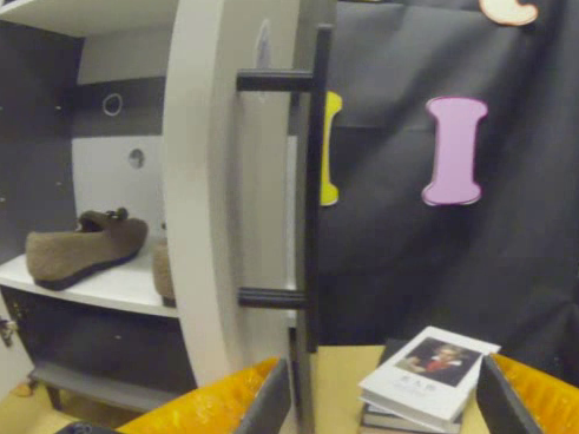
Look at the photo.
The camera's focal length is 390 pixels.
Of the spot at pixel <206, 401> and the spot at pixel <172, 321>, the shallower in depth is the spot at pixel <206, 401>.
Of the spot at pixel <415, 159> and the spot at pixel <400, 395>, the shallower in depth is the spot at pixel <400, 395>.
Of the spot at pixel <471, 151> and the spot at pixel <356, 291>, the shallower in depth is the spot at pixel <471, 151>.
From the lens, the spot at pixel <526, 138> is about 88.9 centimeters away.
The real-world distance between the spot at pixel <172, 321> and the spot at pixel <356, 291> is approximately 57.0 centimeters.
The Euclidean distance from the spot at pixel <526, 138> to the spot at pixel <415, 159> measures 33.9 centimeters.
